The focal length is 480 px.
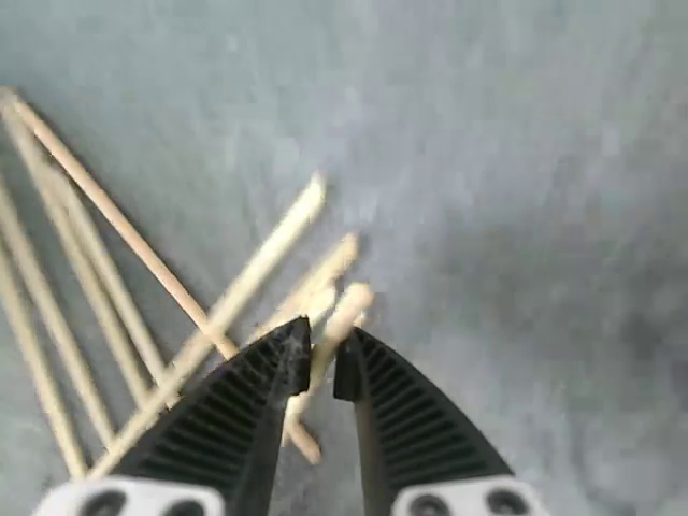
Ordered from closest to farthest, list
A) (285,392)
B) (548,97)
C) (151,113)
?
1. (285,392)
2. (548,97)
3. (151,113)

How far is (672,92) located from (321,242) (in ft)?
0.45

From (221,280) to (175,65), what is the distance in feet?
0.32

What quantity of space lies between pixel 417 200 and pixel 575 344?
79 mm

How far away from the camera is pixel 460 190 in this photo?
18.7 cm

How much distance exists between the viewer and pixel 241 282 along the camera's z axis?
205 mm

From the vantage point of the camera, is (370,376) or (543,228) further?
(543,228)

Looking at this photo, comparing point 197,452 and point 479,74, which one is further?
point 479,74

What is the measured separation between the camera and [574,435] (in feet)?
0.59

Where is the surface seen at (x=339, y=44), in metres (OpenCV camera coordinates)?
(-0.006, -0.087, 0.198)

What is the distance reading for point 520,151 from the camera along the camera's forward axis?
182mm

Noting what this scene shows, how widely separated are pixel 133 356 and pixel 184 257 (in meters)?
0.05

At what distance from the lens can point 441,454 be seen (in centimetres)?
8.9

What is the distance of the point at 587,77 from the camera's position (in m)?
0.18

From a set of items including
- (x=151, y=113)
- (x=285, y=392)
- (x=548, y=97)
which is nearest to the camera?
(x=285, y=392)

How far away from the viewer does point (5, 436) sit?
230 millimetres

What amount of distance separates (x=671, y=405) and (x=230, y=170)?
0.629 ft

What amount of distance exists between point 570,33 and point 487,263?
0.291 ft

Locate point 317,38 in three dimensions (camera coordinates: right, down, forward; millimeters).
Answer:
(-15, -91, 200)

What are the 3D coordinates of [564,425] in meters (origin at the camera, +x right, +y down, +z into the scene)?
(0.077, 0.061, 0.179)

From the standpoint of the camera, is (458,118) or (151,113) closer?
(458,118)

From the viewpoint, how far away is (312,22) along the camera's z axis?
201mm

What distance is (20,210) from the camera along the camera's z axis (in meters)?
0.23
